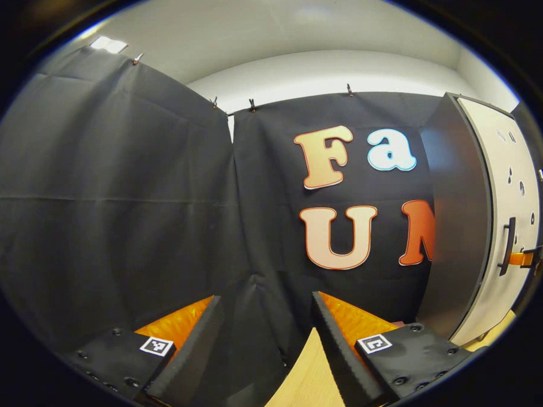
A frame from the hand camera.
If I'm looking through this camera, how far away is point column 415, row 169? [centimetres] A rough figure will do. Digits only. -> 67
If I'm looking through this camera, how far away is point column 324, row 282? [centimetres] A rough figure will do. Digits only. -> 84
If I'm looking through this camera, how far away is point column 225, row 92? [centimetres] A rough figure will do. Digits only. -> 177
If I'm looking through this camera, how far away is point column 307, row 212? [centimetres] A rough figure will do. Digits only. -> 88
